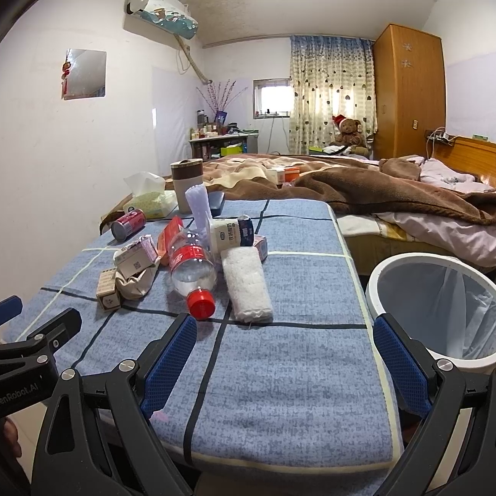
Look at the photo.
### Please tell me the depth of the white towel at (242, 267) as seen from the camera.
27.4 centimetres.

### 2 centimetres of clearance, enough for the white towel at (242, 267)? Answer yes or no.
No.

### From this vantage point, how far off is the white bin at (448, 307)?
33.6 centimetres.

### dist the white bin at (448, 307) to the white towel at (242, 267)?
35.8 centimetres.

